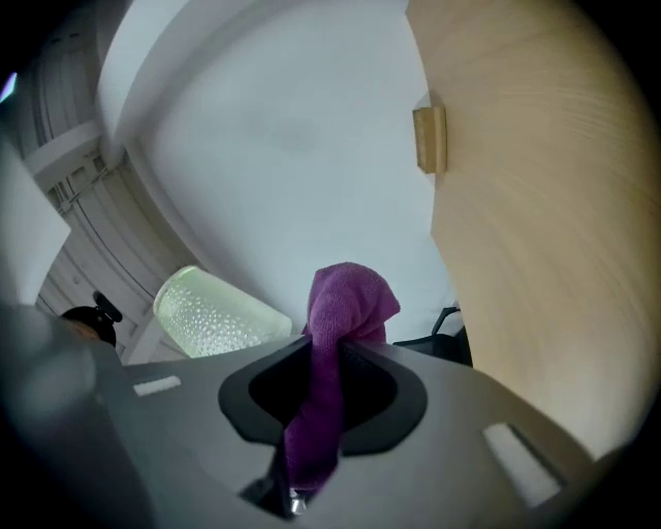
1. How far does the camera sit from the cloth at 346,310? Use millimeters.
101
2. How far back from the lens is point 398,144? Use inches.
19.6
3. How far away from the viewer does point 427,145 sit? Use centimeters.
39.2
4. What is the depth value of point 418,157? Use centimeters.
48.6
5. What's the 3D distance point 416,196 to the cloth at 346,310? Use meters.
0.723
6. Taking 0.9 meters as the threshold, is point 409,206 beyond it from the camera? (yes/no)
no
